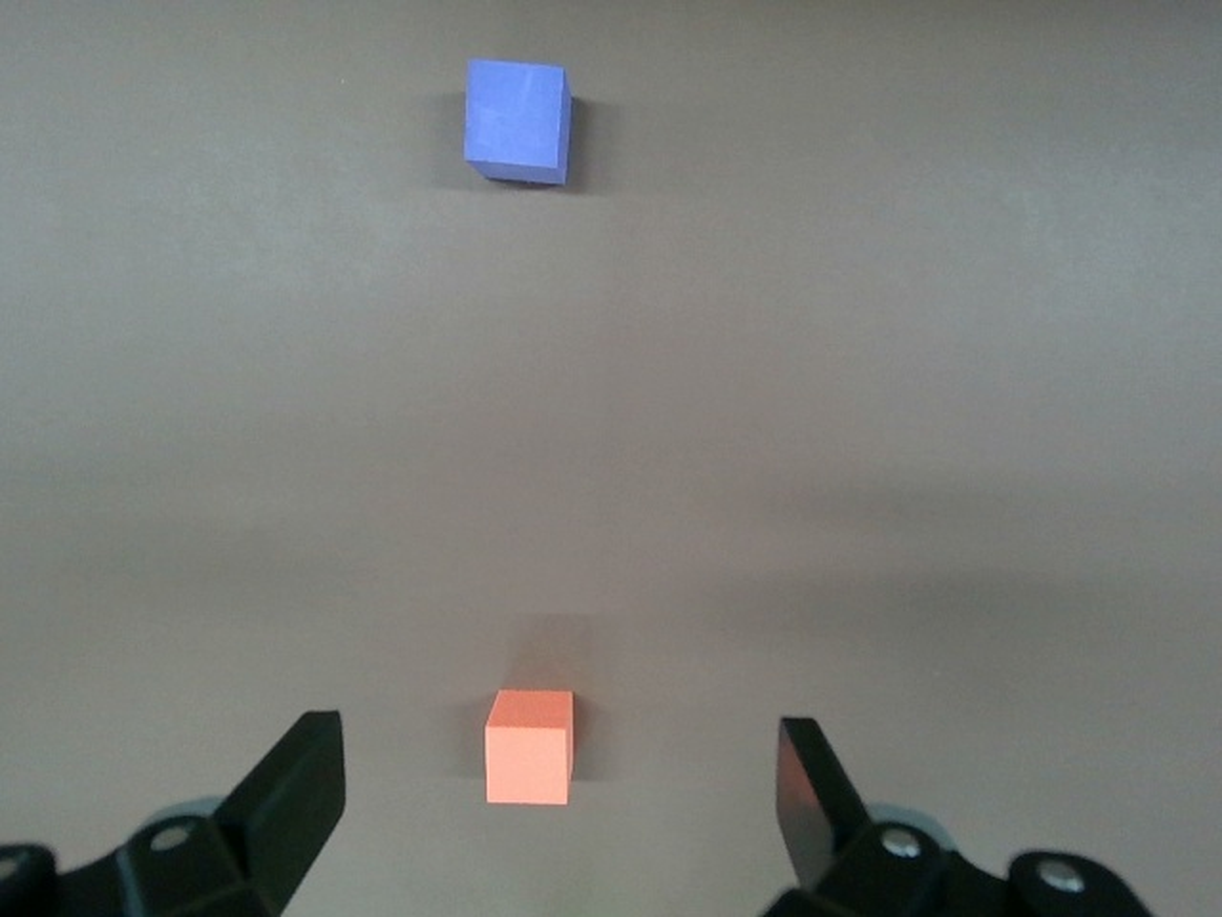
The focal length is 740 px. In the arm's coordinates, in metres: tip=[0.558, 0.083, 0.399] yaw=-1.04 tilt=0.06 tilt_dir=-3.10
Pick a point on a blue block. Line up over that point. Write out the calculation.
Blue block: at (520, 104)
Going straight down, the gripper lands at: (610, 452)
Offset right in the image: about -0.051 m
Offset up in the image: about 0.231 m
Image right, in the arm's axes = (cos(yaw), sin(yaw)) = (cos(-1.04), sin(-1.04)) = (0.506, -0.862)
Image up, in the arm's axes = (-sin(yaw), cos(yaw)) = (0.862, 0.506)
Move = offset right * image right + offset up * image up = -0.051 * (0.506, -0.862) + 0.231 * (0.862, 0.506) = (0.173, 0.161) m
Target = tip + move = (0.558, 0.083) + (0.173, 0.161) = (0.731, 0.244) m
Distance to move = sqrt(0.173^2 + 0.161^2) = 0.236 m
Lined up before moving (within 0.02 m)? 0.236 >= 0.02, so no
